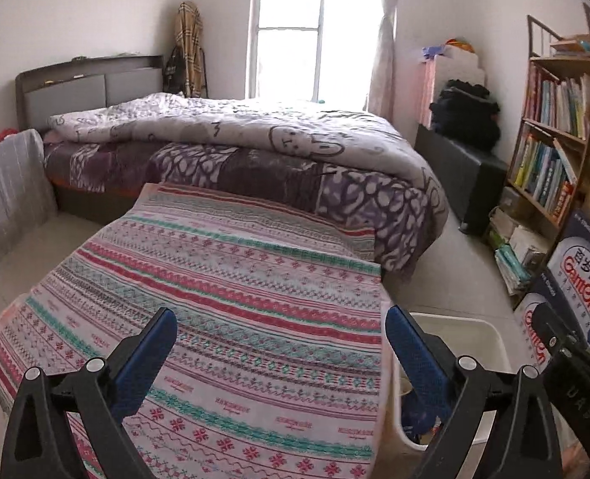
The distance between the lens and pixel (170, 170) is 0.68 metres.
In this image, the depth of pixel (158, 34) is roughly 1.68 metres.
Taking depth into account, the striped tablecloth at pixel (223, 295) and pixel (170, 170) are 0.49 metres apart.
The distance from the camera to pixel (69, 228) is 0.91 metres.
The bin at pixel (481, 335) lies at roughly 0.36 metres from the camera.
The bin at pixel (481, 335) lies at a distance from pixel (406, 259) of about 0.27 metres.
